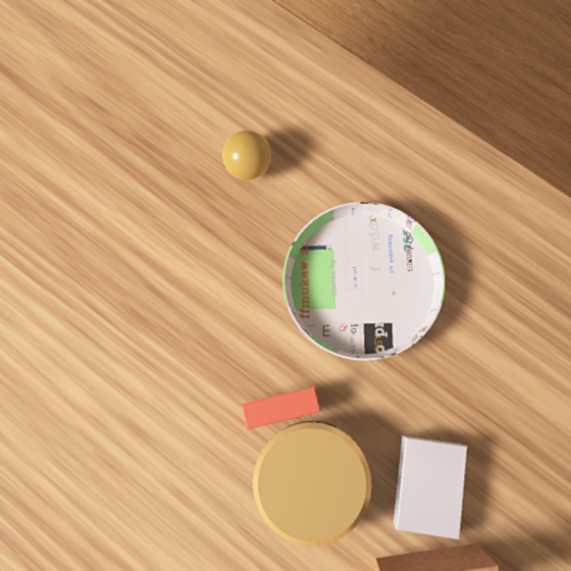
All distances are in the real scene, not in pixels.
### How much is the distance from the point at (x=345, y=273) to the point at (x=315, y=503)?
Roughly 0.175 metres.

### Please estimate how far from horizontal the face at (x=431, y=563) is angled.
Roughly 90°.

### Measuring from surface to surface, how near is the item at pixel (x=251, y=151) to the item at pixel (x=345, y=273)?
Roughly 0.057 metres.

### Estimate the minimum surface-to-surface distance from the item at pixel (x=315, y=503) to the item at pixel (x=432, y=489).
Roughly 0.022 metres.

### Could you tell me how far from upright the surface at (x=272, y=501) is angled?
Roughly 90°.

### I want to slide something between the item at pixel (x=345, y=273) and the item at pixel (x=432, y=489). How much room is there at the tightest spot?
Roughly 0.060 metres.

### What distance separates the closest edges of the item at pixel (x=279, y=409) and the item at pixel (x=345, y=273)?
Roughly 0.028 metres.

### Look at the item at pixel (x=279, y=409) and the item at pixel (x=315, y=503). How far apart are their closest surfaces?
Roughly 0.004 metres.

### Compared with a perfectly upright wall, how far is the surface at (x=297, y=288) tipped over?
Roughly 90°.

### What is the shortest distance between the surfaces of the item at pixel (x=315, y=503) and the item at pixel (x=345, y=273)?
Roughly 0.051 metres.

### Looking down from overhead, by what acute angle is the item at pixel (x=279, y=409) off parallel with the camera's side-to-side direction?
Roughly 13°.

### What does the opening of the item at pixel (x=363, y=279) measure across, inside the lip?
Roughly 0.122 metres.

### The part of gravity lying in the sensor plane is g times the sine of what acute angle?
Roughly 11°.

